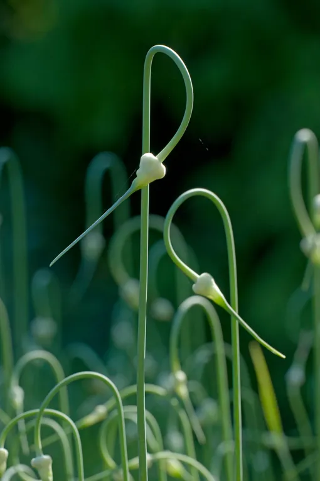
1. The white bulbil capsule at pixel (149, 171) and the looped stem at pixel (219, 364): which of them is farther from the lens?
The looped stem.
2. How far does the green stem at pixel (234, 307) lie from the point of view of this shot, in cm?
77.9 centimetres.
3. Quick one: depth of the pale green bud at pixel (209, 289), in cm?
71.5 centimetres.
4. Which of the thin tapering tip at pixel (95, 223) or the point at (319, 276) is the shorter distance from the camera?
The thin tapering tip at pixel (95, 223).
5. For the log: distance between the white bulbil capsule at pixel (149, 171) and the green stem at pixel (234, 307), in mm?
140 millimetres.
